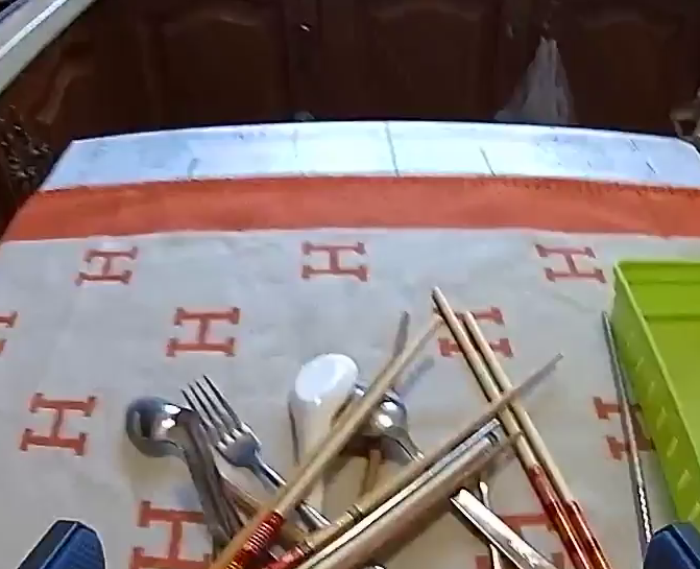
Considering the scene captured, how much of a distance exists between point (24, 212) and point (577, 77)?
95.7cm

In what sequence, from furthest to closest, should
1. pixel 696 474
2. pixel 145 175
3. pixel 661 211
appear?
pixel 145 175, pixel 661 211, pixel 696 474

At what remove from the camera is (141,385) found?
15.06 inches

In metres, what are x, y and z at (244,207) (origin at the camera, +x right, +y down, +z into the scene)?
(-0.087, -0.064, 0.524)

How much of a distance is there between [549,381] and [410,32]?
2.730 feet

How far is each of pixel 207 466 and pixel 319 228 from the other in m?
0.241

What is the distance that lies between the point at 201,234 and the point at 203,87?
0.690 metres

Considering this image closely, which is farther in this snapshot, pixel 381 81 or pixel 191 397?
pixel 381 81

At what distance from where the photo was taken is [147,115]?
3.674 feet

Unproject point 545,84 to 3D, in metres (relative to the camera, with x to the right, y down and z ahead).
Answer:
(0.344, -0.363, 1.074)

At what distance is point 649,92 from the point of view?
110.4 centimetres

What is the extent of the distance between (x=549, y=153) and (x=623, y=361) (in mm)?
271

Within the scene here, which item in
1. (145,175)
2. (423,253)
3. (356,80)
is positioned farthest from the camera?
(356,80)

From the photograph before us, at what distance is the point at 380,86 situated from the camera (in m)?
1.107

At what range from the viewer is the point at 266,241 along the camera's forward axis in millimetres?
486

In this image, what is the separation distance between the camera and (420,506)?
0.984 ft

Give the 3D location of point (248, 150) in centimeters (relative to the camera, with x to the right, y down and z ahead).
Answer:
(-9.7, -12.9, 60.2)

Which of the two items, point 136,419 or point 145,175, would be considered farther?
point 145,175

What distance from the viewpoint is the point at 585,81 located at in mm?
1095

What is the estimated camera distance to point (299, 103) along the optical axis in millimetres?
1121

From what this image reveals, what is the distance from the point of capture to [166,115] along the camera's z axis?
3.690 ft

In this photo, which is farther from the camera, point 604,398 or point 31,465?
point 604,398

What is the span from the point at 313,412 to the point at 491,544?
0.118 metres
